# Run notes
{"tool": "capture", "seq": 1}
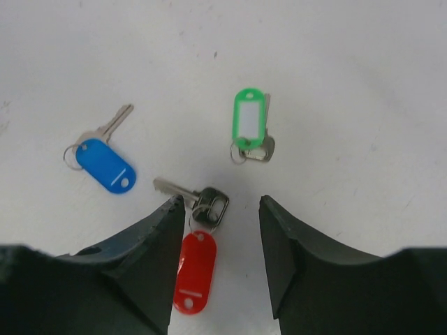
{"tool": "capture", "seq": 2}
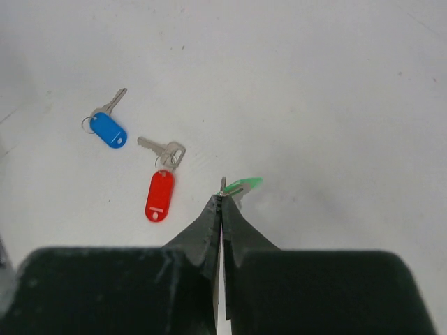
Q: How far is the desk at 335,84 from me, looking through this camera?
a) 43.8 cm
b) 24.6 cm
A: b)
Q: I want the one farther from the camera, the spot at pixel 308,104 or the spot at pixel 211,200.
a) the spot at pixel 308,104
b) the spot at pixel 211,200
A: a)
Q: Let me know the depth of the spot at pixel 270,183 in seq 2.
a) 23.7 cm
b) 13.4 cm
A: a)
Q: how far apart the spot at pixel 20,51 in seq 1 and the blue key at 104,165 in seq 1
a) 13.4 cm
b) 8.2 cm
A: a)
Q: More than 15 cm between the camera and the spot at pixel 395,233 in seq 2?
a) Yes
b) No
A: a)
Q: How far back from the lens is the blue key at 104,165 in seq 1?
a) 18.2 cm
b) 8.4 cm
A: a)
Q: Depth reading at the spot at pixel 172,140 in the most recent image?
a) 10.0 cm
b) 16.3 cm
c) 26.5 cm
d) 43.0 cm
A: c)
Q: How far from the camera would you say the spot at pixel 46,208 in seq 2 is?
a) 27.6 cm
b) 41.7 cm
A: a)
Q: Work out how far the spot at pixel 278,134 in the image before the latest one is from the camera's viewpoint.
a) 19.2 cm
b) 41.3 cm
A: a)
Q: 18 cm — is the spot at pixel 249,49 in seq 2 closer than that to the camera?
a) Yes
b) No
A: b)
